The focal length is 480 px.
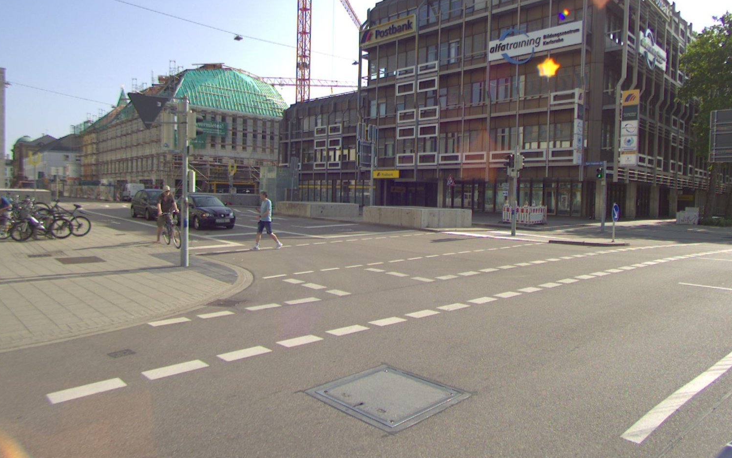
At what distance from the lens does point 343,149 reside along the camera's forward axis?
62534 millimetres

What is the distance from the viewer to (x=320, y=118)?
59733 millimetres

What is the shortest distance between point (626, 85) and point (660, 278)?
34537 millimetres

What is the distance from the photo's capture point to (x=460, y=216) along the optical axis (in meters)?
23.0

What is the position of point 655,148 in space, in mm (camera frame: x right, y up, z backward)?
(26622, 7176, -44960)

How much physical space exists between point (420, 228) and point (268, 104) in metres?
60.2

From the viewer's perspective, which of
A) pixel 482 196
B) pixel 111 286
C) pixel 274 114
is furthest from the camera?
pixel 274 114

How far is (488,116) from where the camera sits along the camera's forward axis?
3934 cm

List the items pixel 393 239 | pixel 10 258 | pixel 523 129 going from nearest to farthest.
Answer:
pixel 10 258 → pixel 393 239 → pixel 523 129

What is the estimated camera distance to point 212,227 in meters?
21.1

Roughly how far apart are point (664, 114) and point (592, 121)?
17.1m

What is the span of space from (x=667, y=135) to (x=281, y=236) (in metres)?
44.6

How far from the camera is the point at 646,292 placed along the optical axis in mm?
8168

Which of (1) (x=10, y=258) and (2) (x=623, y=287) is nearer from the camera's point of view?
(2) (x=623, y=287)

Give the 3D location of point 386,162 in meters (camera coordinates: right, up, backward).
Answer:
(2.10, 6.53, -48.72)

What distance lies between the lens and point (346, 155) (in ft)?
205

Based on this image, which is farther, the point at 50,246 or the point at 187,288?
the point at 50,246

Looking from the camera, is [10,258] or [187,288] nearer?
[187,288]

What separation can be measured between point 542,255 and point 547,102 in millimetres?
27668

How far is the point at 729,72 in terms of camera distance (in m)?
33.2

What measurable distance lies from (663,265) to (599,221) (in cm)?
2219

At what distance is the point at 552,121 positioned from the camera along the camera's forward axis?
37037mm

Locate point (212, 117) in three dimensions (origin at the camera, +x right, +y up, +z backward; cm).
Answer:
(-2216, 1557, -6878)
